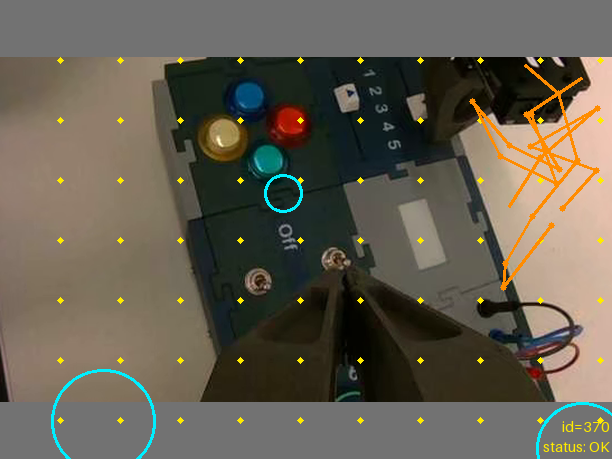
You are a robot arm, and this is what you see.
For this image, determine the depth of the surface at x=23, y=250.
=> 35 cm.
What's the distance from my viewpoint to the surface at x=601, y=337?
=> 48 cm.
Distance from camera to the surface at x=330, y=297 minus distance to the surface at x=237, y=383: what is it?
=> 4 cm.
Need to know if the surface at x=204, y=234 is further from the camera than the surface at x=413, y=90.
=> No.
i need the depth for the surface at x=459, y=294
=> 35 cm.
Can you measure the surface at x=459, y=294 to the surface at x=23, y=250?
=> 32 cm.
